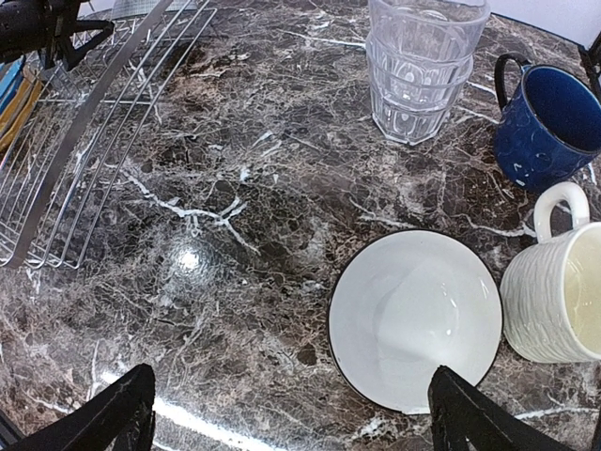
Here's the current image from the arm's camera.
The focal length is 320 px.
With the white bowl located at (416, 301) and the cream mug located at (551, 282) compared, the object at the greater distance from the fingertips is the cream mug.
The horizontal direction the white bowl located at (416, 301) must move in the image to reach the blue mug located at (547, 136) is right.
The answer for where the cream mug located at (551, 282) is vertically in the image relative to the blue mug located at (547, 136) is down.
